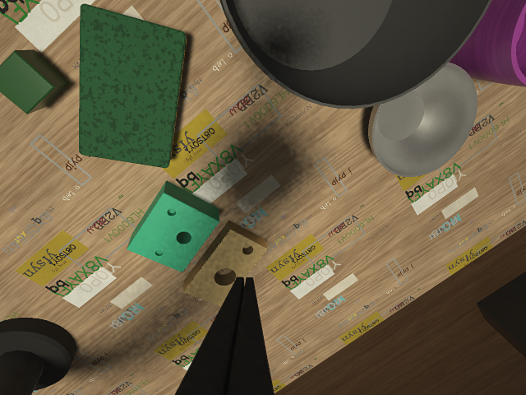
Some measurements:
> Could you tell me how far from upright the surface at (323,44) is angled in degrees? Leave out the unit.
90
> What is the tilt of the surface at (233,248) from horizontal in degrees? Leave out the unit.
0
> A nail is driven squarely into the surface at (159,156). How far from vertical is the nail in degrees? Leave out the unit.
0
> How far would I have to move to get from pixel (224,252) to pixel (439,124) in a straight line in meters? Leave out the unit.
0.239
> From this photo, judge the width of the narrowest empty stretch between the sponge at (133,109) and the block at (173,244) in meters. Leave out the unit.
0.021
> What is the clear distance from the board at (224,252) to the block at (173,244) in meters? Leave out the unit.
0.017
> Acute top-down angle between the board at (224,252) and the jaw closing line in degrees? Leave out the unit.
54
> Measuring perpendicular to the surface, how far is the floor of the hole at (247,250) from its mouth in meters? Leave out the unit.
0.012
